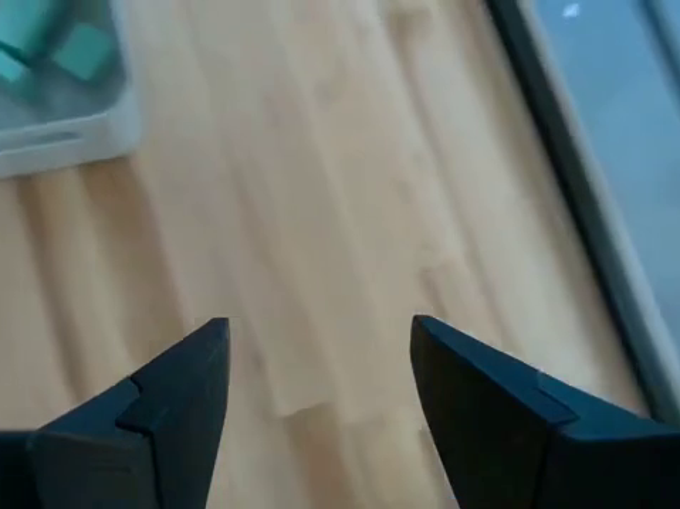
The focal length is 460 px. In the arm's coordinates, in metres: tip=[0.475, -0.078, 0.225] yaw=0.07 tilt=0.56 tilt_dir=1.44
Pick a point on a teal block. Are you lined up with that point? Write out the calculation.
Teal block: at (85, 51)
Spot straight below the gripper: (257, 340)
Offset right in the image ≈ -0.127 m
Offset up in the image ≈ 0.201 m
Image right, in the arm's axes = (cos(yaw), sin(yaw)) = (cos(0.07), sin(0.07)) = (0.998, 0.070)
Image up, in the arm's axes = (-sin(yaw), cos(yaw)) = (-0.070, 0.998)
Move = offset right · image right + offset up · image up = -0.127 · (0.998, 0.070) + 0.201 · (-0.070, 0.998) = (-0.141, 0.192) m
Target = tip + move = (0.475, -0.078) + (-0.141, 0.192) = (0.334, 0.114) m
Length of the move = √((-0.141)² + 0.192²) = 0.238 m
Lined up (within 0.02 m)? 0.238 ≥ 0.02, so no
